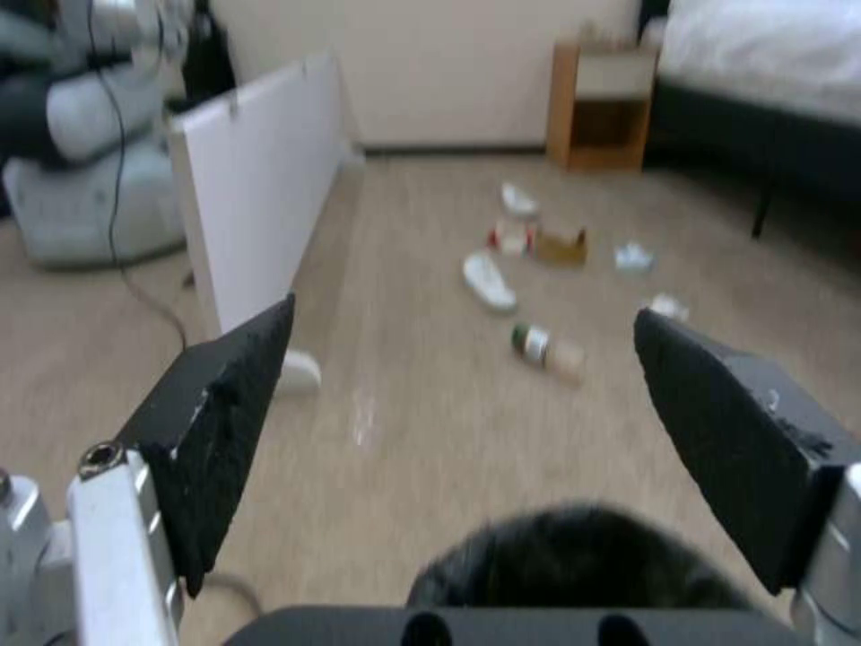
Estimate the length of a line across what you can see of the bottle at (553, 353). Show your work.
True span ≈ 16.4 cm
Edge pixels: (513, 333), (583, 368)
Span in pixels = √((583 − 513)² + (368 − 333)²) = 78 px
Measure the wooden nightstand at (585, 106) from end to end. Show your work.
True span ≈ 47.2 cm
Edge pixels: (550, 103), (649, 113)
Span in pixels = √((649 − 550)² + (113 − 103)²) = 100 px
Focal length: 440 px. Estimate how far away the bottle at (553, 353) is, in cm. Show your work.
Distance = focal length × true span ÷ span in pixels = 440 × 16.4 ÷ 78 = 92.5 cm
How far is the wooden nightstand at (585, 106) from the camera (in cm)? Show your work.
Distance = focal length × true span ÷ span in pixels = 440 × 47.2 ÷ 100 = 207.7 cm
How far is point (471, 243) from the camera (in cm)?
149.9
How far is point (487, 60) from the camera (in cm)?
226.5
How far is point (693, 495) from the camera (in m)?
0.718
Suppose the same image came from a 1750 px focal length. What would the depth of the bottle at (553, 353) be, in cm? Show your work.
Distance = focal length × true span ÷ span in pixels = 1750 × 16.4 ÷ 78 = 367.9 cm
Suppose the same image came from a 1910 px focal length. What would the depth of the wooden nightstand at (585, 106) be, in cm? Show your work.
Distance = focal length × true span ÷ span in pixels = 1910 × 47.2 ÷ 100 = 901.5 cm
